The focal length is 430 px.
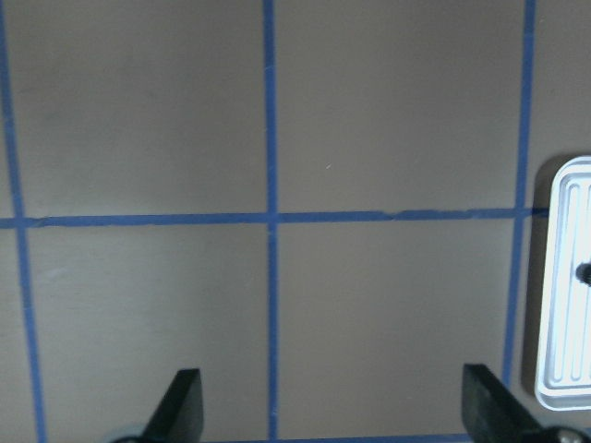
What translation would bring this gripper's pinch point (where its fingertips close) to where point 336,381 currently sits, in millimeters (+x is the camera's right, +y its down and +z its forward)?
(26, 107, 277)

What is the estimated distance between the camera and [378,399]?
1.447 ft

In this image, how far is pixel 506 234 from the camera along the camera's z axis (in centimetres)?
41.6

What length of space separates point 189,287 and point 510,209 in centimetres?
32.0

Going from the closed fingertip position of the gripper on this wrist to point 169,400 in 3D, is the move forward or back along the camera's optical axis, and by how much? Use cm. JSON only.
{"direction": "back", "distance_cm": 3.7}

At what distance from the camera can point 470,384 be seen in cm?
13.8

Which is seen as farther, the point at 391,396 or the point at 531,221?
the point at 391,396

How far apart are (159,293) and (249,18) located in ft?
0.89

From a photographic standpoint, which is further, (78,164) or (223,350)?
(223,350)

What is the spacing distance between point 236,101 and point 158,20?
0.317ft

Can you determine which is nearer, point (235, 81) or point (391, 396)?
point (235, 81)

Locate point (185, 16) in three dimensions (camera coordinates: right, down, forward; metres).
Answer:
(-0.102, -0.179, 0.377)

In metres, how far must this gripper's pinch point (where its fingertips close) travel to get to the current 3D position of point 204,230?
0.27

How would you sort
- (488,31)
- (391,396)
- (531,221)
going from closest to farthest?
(488,31), (531,221), (391,396)

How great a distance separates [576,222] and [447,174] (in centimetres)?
13.8

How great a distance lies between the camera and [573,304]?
42.8cm

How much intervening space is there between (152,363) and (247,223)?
17.3 centimetres

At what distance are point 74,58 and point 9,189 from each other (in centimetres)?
13.7

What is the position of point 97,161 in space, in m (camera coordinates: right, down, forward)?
(-0.189, -0.053, 0.396)

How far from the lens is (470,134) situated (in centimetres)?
40.0

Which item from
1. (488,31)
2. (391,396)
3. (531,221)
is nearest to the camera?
(488,31)

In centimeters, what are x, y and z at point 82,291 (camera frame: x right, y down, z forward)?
(-21.3, 7.1, 41.6)

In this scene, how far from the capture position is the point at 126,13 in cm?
37.5

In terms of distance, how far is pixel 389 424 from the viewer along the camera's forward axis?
1.463ft

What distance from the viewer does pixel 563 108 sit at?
1.306ft

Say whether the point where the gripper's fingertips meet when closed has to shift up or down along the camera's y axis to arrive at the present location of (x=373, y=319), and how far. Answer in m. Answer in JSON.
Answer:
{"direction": "down", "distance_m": 0.041}

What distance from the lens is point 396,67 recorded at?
38.8 centimetres
